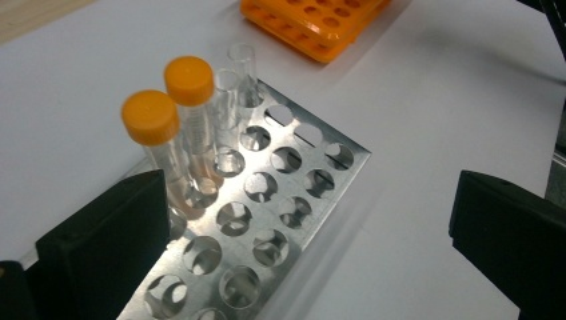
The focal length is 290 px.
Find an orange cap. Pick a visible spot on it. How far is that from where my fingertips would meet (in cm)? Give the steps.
Where the fingertips would meet: pixel (307, 179), depth: about 11.4 cm
Orange cap: pixel (150, 118), depth: about 11.3 cm
Ahead = object depth - fingertip depth = 11.3 - 11.4 = -0.1 cm
Right of the fingertips: about -6.1 cm
Down from the fingertips: about -2.4 cm
Straight-line distance = sqrt(ahead^2 + right^2 + down^2) = sqrt((-0.1)^2 + (-6.1)^2 + (-2.4)^2) = 6.6 cm
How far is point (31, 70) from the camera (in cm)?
26.6
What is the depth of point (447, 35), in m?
0.380
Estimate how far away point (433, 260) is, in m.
0.234
